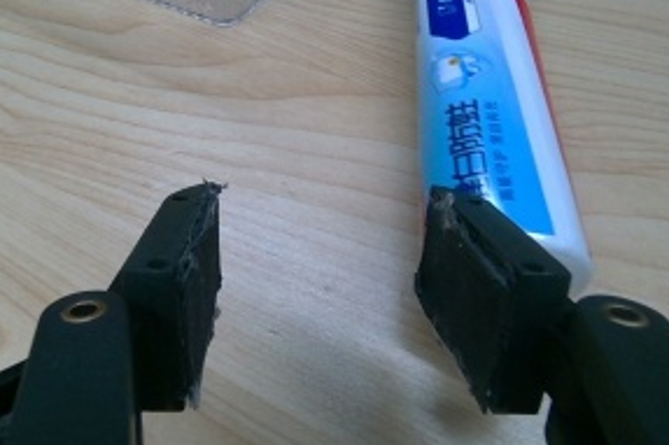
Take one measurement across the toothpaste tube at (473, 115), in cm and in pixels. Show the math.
Physical span ~ 3.5 cm
Edge pixels: (420, 127), (548, 100)
Span in pixels = sqrt((548 - 420)**2 + (127 - 100)**2) = 131 px
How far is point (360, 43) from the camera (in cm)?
19.9
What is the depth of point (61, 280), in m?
0.15
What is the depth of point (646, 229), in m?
0.15
